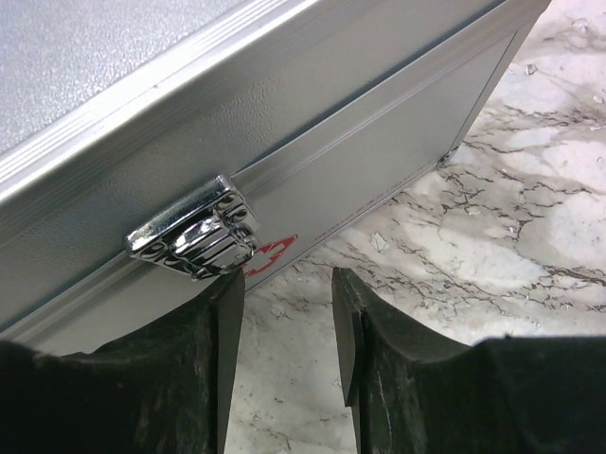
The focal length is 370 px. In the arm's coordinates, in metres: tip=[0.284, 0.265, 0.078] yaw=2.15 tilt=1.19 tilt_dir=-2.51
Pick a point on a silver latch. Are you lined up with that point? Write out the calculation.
Silver latch: pixel (203, 238)
Where the gripper would land if lowered vertically: (305, 295)
Offset right in the image ≈ -0.012 m
Offset up in the image ≈ -0.002 m
Image right, in the arm's axes = (cos(yaw), sin(yaw)) = (cos(2.15), sin(2.15)) = (-0.547, 0.837)
Image up, in the arm's axes = (-sin(yaw), cos(yaw)) = (-0.837, -0.547)
Move = offset right × image right + offset up × image up = -0.012 × (-0.547, 0.837) + (-0.002) × (-0.837, -0.547) = (0.008, -0.009) m
Target = tip + move = (0.284, 0.265) + (0.008, -0.009) = (0.292, 0.256) m
Distance to move = √(0.008² + (-0.009)²) = 0.012 m
Lined up (within 0.02 m)? 0.012 < 0.02, so yes
